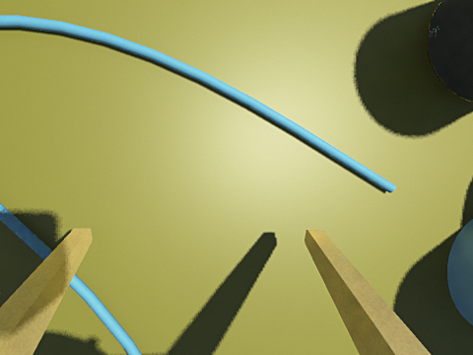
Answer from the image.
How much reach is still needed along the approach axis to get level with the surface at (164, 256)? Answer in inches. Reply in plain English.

The surface at (164, 256) lies ahead of the gripper tips, along the gripper axis, by 0.4 in.

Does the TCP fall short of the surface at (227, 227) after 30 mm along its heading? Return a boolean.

false

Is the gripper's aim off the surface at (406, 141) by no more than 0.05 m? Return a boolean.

false

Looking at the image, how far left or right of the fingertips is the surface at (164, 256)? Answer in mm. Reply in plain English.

The side-to-side move that centers the gripper on the surface at (164, 256) is 17 mm to the left.

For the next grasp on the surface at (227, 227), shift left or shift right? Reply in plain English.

Aligning the TCP with the surface at (227, 227) requires a shift to the right.

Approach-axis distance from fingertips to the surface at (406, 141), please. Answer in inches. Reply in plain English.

Only counting the approach direction, the surface at (406, 141) is forward of the fingertip plane by 1.9 in.

